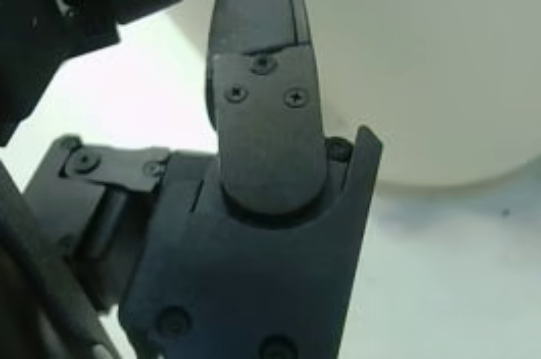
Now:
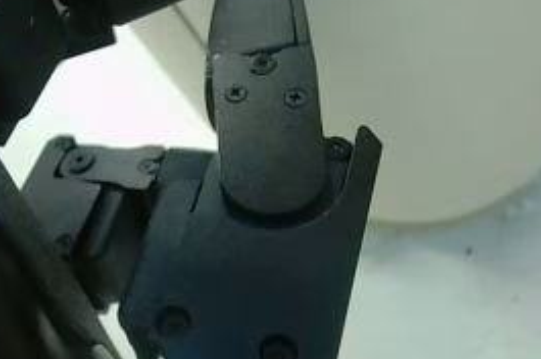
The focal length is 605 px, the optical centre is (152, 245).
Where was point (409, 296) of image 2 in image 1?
[442, 260]
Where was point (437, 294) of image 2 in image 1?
[471, 257]
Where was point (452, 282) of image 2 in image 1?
[486, 244]
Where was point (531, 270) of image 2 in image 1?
out of view
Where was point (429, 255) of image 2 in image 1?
[462, 219]
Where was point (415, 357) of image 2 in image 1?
[449, 321]
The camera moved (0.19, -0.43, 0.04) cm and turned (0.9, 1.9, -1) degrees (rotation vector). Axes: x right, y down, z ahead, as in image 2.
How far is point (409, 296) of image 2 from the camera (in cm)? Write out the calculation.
Match in image 1: (442, 260)
Lens distortion: small
Without the rotation = (442, 260) rotated by (-0.9, -1.9, 1) degrees = (417, 274)
Shift in y = 274 − 296 = -22 px
Pixels from centre = 274 − 245 = 29 px
Depth = (focal length × move down − pixels from centre × move ahead) ÷ shift = (605 × (-0.43) − 29 × 0.04) ÷ (-22) = (-260.15 − 1.16) ÷ (-22) = -261.31 ÷ (-22) = 11.9 cm
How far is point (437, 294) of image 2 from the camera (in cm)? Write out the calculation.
Match in image 1: (471, 257)
Lens distortion: small
Without the rotation = (471, 257) rotated by (-0.9, -1.9, 1) degrees = (446, 272)
Shift in y = 272 − 294 = -22 px
Pixels from centre = 272 − 245 = 27 px
Depth = (focal length × move down − pixels from centre × move ahead) ÷ shift = (605 × (-0.43) − 27 × 0.04) ÷ (-22) = (-260.15 − 1.08) ÷ (-22) = -261.23 ÷ (-22) = 11.9 cm
